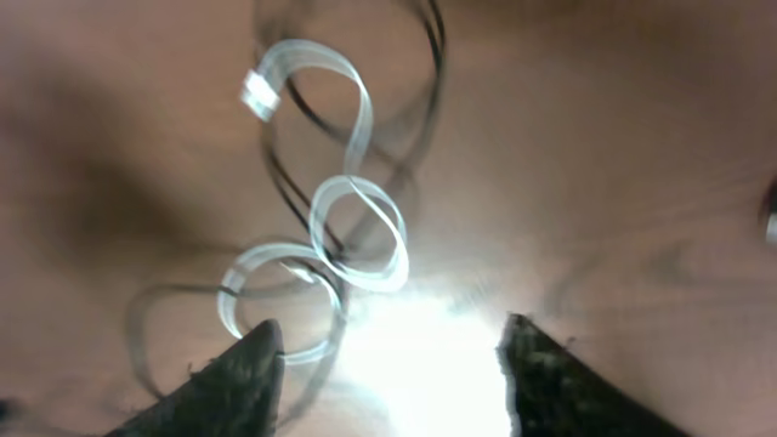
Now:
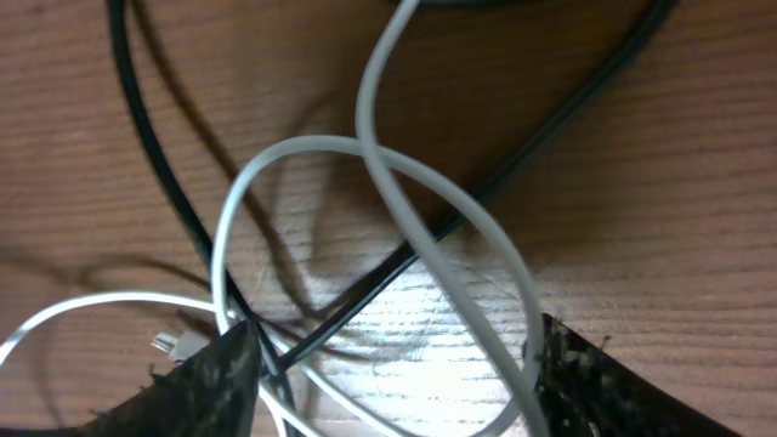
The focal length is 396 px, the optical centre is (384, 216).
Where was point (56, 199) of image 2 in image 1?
[245, 232]
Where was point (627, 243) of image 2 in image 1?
[442, 212]
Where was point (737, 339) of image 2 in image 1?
[484, 237]
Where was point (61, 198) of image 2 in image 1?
[247, 231]
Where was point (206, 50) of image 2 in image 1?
[298, 172]
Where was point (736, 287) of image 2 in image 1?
[478, 220]
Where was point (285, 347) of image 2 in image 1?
[336, 272]
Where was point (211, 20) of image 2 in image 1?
[299, 163]
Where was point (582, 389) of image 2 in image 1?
on the gripper
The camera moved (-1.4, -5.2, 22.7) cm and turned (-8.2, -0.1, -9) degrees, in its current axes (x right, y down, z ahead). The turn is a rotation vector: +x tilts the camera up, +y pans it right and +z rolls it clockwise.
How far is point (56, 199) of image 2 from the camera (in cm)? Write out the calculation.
In image 1: (245, 232)
Lens distortion: small
Corrected for the turn = (245, 232) rotated by (8.2, 0.1, 9) degrees = (248, 153)
Disparity in x = 248 - 56 = 192 px
Pixels from centre = 248 - 384 = -136 px
Depth = (focal length * move right - pixels from centre * move ahead) / disparity = (396 * (-1.4) - (-136) * 22.7) / 192 = (-554.4 - (-3087.2)) / 192 = 2532.8 / 192 = 13.2 cm
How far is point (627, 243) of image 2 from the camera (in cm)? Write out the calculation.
In image 1: (442, 212)
Lens distortion: small
Corrected for the turn = (442, 212) rotated by (8.2, 0.1, 9) degrees = (448, 164)
Disparity in x = 448 - 627 = -179 px
Pixels from centre = 448 - 384 = 64 px
Depth = (focal length * move right - pixels from centre * move ahead) / disparity = (396 * (-1.4) - 64 * 22.7) / (-179) = (-554.4 - 1452.8) / (-179) = -2007.2 / (-179) = 11.2 cm
